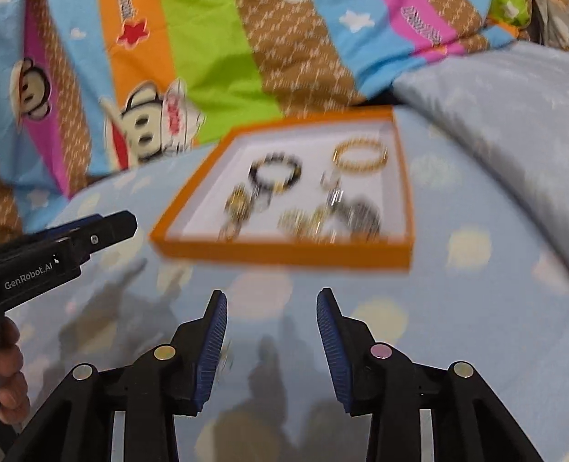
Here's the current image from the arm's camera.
Query: Locate a bright striped cartoon-monkey quilt and estimate the distance from the camera (inches).
Result: (x=201, y=36), 16.4in
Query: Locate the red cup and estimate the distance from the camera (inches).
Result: I don't see any red cup in this image.
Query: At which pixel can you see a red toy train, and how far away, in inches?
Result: No red toy train in view, so I can't say.
Query: checking depth order, point (x=244, y=414) or point (x=287, y=316) nearer the camera?
Result: Point (x=244, y=414) sits closer.
Query: The orange-rimmed tray at (x=284, y=253) or point (x=374, y=244): which one is nearer the camera?
Result: Point (x=374, y=244) sits closer.
